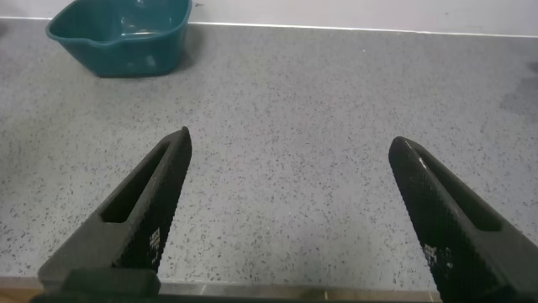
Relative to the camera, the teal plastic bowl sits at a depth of 54.2 centimeters.
